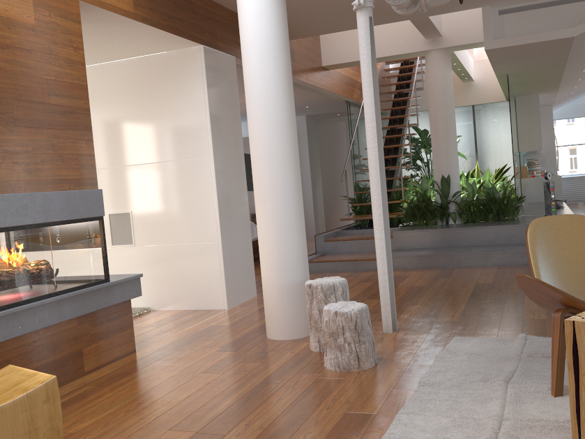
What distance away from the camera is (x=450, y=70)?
772cm

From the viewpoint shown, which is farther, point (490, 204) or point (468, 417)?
point (490, 204)

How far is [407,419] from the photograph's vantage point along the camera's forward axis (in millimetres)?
2562

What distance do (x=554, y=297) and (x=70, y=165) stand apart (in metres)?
2.75

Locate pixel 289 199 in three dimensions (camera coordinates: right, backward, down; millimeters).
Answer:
(-18, -4092, -129)

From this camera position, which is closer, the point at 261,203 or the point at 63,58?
the point at 63,58

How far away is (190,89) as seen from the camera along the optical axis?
5362mm

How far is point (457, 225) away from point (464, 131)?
4904mm

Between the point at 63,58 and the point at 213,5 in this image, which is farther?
the point at 213,5

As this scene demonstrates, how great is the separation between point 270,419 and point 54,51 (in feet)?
7.99

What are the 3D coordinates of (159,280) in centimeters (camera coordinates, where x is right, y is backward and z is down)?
(-120, -564, 55)

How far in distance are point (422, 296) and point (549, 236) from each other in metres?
2.02

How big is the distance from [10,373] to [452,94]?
662 cm

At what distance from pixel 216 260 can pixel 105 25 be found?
6.86ft

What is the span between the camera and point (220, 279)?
17.7 ft

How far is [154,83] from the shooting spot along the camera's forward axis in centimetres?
549

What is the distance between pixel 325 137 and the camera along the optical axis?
12999 millimetres

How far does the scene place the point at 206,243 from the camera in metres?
5.42

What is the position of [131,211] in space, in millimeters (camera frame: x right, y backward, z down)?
(-1463, -5685, -70)

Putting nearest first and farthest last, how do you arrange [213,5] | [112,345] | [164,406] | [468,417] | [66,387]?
[468,417], [164,406], [66,387], [112,345], [213,5]

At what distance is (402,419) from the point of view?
8.42ft

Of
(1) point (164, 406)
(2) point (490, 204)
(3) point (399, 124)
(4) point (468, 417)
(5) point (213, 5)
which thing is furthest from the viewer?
(3) point (399, 124)

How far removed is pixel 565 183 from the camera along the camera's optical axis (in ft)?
50.1
